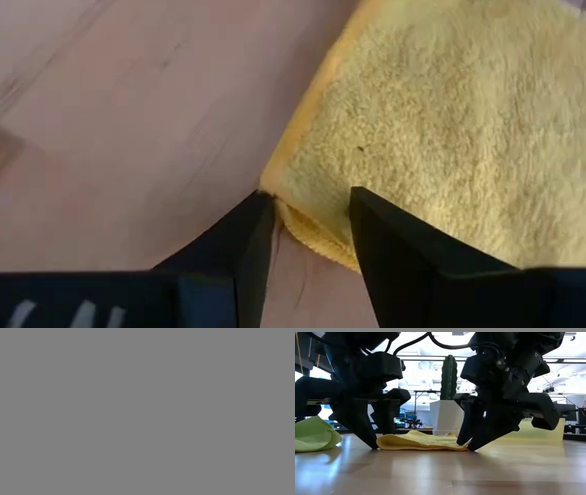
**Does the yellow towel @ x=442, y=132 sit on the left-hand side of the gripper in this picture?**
no

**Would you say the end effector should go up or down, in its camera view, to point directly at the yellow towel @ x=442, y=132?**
up

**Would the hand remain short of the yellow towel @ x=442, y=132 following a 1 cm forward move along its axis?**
yes

